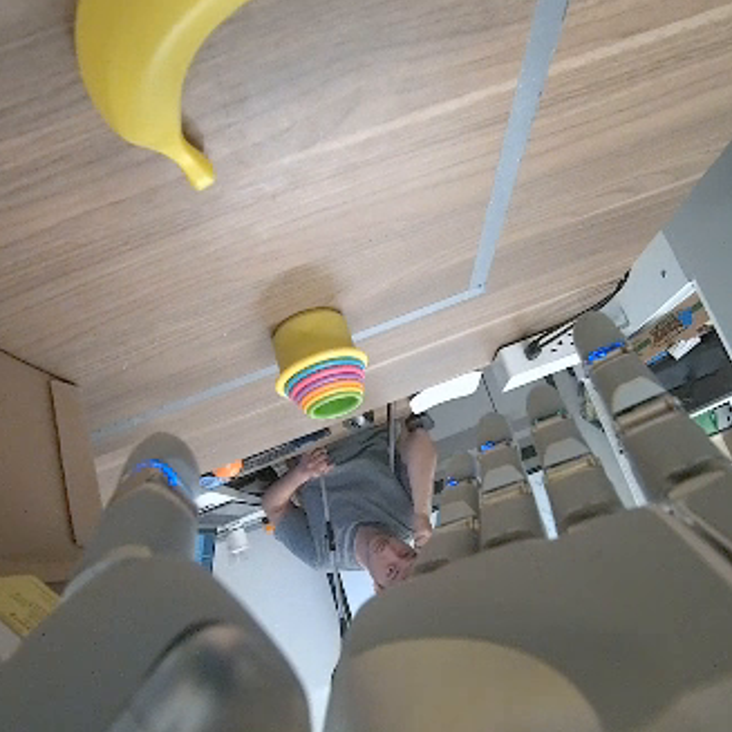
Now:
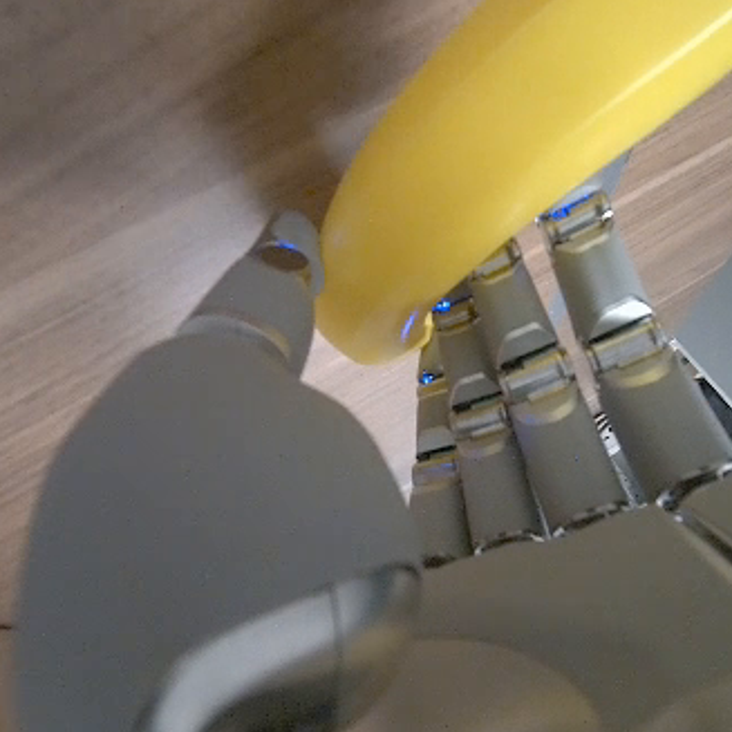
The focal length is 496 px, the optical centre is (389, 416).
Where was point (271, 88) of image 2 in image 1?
out of view
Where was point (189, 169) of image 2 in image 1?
out of view
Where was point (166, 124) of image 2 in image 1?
out of view
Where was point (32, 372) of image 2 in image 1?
[2, 87]
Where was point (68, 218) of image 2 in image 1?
out of view
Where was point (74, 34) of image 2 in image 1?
out of view
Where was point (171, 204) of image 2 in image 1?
out of view
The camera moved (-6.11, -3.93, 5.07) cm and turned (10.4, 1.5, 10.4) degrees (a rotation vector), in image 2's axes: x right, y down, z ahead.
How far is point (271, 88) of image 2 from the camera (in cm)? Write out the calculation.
In image 1: out of view, so can't triangulate
Depth ≈ 12.6 cm
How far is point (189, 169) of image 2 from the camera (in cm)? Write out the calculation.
In image 1: out of view, so can't triangulate
Depth ≈ 13.1 cm
